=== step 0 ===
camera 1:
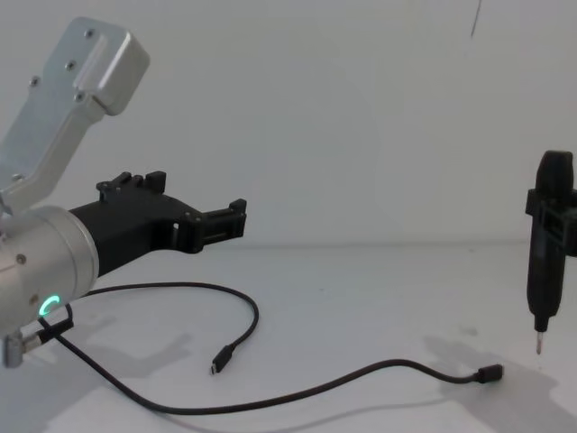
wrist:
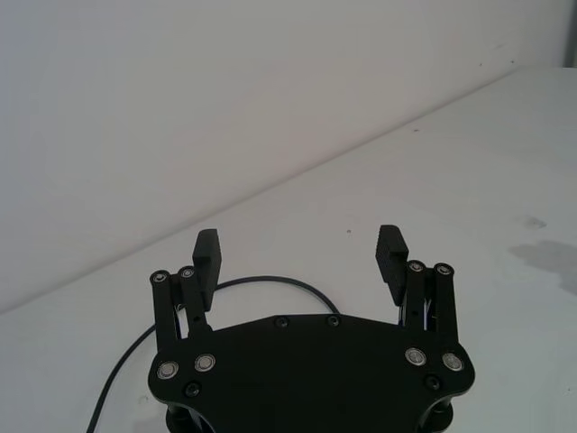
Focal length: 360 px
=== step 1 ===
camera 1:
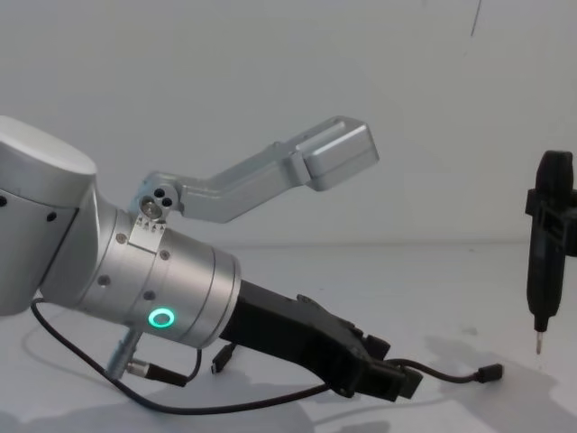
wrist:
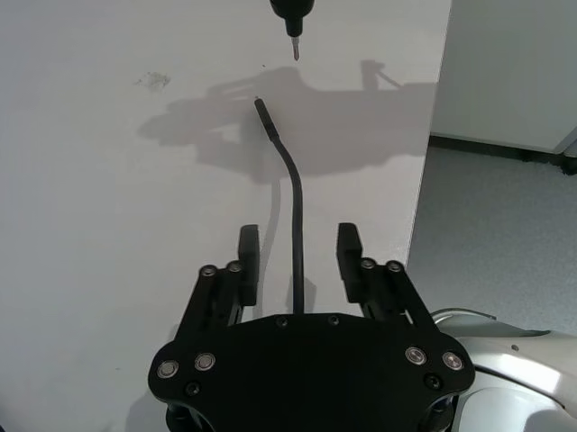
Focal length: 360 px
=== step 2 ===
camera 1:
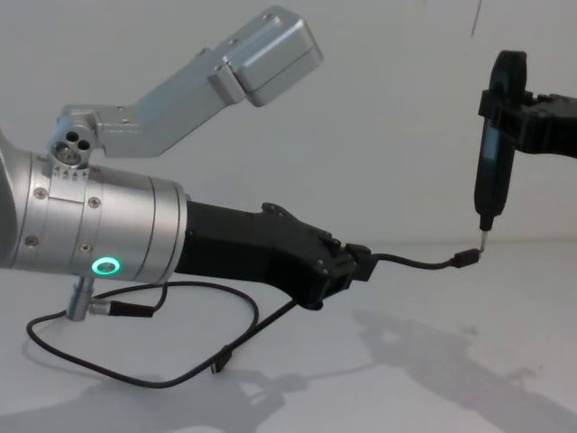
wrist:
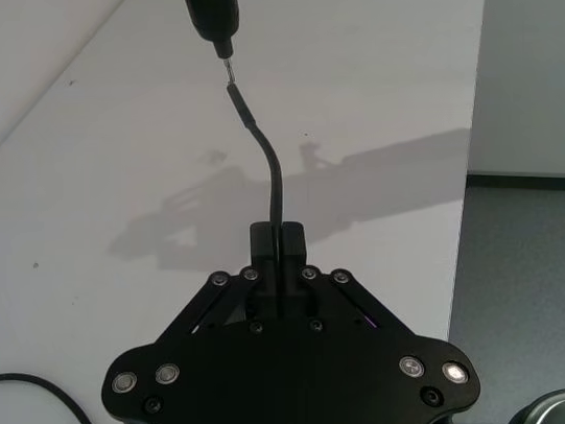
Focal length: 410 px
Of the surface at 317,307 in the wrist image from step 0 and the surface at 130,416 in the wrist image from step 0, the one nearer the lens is the surface at 130,416 in the wrist image from step 0.
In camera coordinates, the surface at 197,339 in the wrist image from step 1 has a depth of 0.109 metres.
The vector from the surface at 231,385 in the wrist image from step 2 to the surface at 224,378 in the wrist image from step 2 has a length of 0.003 metres.
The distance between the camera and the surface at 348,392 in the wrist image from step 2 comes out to 0.099 metres.
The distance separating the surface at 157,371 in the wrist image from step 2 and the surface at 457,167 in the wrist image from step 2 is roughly 0.286 metres.
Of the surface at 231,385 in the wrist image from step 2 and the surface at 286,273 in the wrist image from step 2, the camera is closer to the surface at 231,385 in the wrist image from step 2.
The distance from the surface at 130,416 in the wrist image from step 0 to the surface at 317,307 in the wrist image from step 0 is 0.212 metres.
